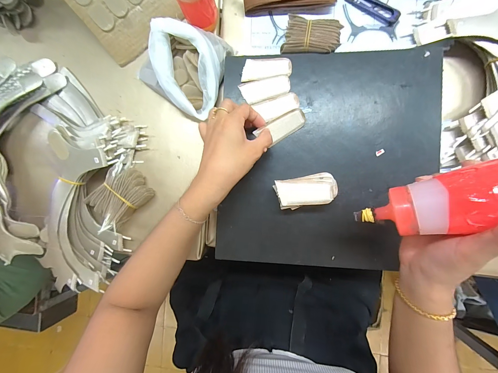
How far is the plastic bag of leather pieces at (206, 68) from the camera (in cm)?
34.1
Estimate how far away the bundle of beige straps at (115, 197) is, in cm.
35.8
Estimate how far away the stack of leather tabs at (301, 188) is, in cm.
31.2
